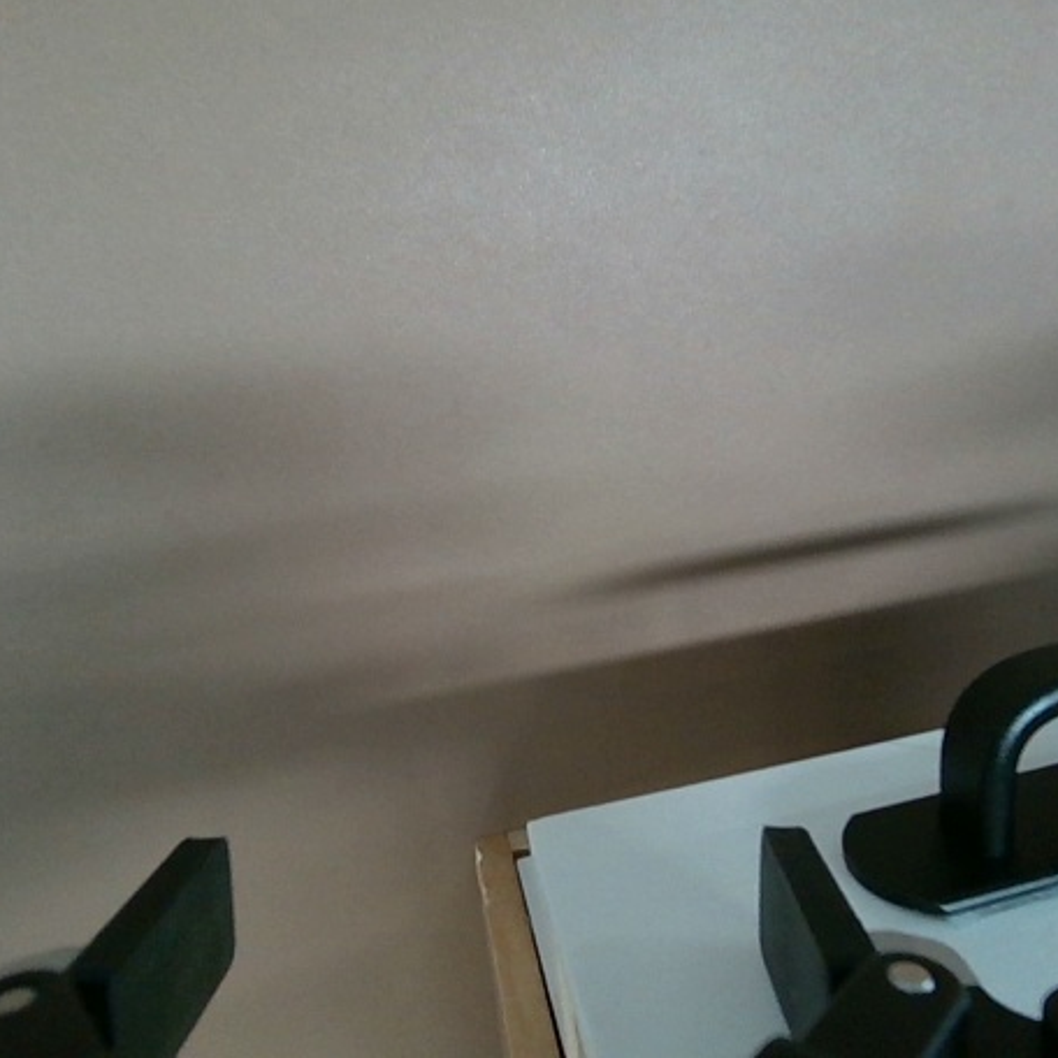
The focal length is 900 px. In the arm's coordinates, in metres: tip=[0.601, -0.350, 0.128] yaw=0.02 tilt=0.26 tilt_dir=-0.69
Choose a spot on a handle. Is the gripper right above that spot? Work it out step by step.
Handle: at (1042, 685)
Going straight down, the gripper lands at: (443, 607)
Offset right in the picture ≈ 0.132 m
Offset up in the picture ≈ 0.006 m (measured in the arm's xy plane; from this camera angle, the point appears below the landing spot)
Picture right, in the arm's axes = (cos(yaw), sin(yaw)) = (cos(0.02), sin(0.02)) = (1.000, 0.020)
Picture up, in the arm's axes = (-sin(yaw), cos(yaw)) = (-0.020, 1.000)
Move = offset right × picture right + offset up × picture up = 0.132 × (1.000, 0.020) + 0.006 × (-0.020, 1.000) = (0.132, 0.009) m
New position = tip + move = (0.601, -0.350) + (0.132, 0.009) = (0.733, -0.341) m
Distance to move = √(0.132² + 0.009²) = 0.132 m
Lined up (within 0.02 m)? 0.132 ≥ 0.02, so no
